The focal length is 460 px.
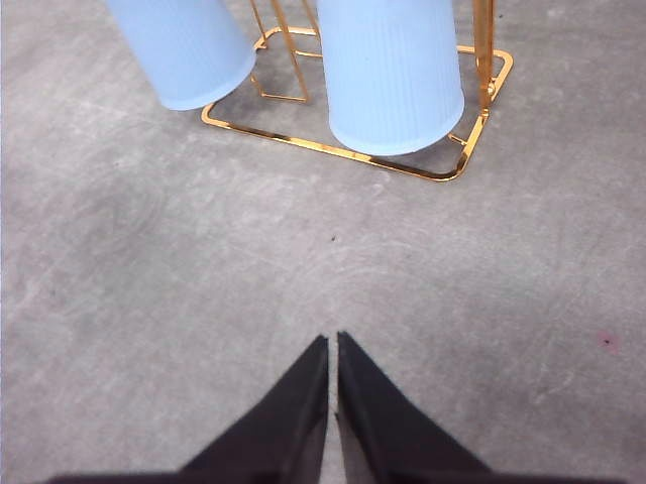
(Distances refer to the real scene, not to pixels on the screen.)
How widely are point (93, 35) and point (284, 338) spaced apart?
458 millimetres

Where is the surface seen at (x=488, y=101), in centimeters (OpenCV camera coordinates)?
(10.5, -9.4, 30.7)

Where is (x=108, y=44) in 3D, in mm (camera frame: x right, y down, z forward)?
(-244, -215, 502)

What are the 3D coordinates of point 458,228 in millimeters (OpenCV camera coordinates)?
(76, -8, 275)

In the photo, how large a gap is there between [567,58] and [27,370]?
1.389 ft

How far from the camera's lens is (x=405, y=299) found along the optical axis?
258mm

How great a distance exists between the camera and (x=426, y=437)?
76mm

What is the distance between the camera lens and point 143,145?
0.392 m

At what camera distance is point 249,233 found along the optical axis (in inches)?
12.27

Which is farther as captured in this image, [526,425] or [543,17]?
[543,17]

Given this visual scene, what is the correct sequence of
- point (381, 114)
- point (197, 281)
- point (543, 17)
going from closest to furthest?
point (381, 114), point (197, 281), point (543, 17)

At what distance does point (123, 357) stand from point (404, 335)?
0.566ft

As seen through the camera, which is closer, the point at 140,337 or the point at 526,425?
the point at 526,425

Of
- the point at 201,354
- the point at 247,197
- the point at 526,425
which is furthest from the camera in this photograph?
the point at 247,197

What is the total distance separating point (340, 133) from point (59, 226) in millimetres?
244

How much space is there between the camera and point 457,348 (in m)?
0.237

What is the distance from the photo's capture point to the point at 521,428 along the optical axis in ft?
0.694

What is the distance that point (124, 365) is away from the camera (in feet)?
0.917

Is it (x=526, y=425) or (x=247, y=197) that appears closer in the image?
(x=526, y=425)

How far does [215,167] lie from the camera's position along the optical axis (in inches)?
13.97

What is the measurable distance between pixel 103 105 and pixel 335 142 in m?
0.250

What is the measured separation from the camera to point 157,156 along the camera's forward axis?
37.9cm

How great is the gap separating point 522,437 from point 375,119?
0.567 feet
